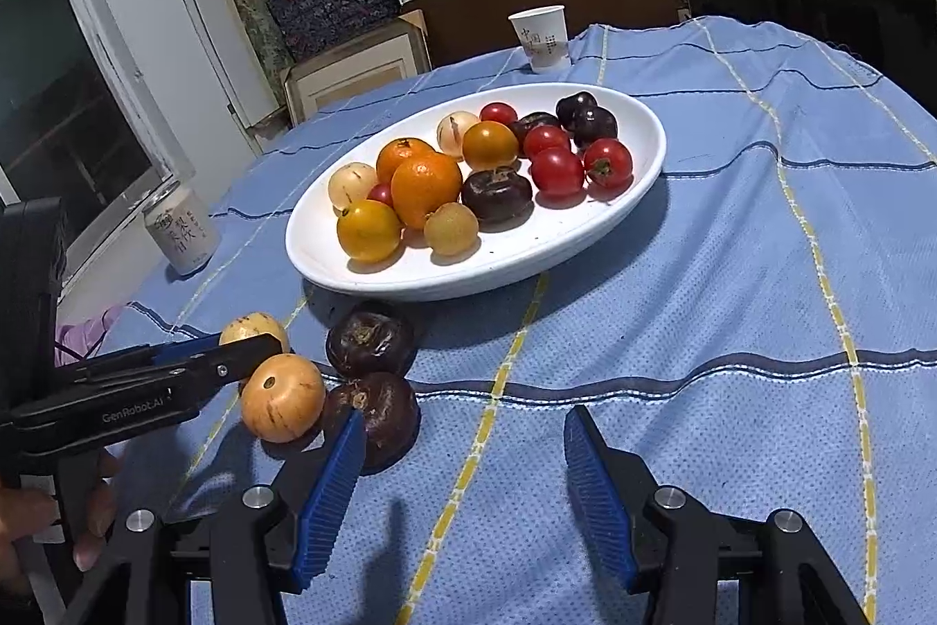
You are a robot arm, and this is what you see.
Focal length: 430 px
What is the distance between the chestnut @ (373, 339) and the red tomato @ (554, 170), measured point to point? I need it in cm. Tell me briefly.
approx 13.6 centimetres
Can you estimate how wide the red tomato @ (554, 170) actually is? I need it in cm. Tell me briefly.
Somewhere near 3.2 centimetres.
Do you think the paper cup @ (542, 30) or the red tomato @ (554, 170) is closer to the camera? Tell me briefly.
That's the red tomato.
